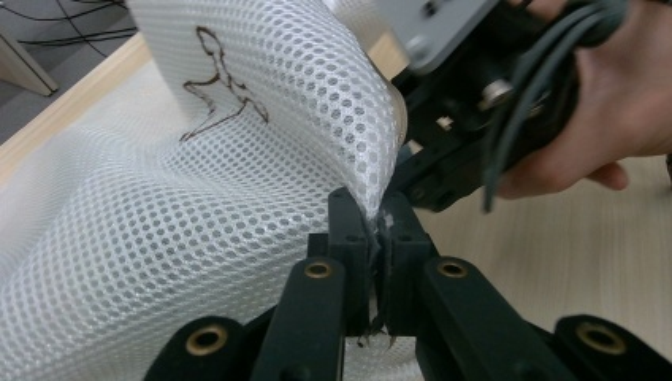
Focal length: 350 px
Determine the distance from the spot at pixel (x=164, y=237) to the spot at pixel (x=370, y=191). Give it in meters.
~0.075 m
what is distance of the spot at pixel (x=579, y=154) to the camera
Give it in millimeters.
~129 mm
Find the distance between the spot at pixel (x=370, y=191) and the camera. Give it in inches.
~3.8 in
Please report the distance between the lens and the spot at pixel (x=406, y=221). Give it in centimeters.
~8.6 cm
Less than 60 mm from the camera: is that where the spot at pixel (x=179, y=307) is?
No
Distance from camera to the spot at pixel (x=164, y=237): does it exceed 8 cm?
Yes
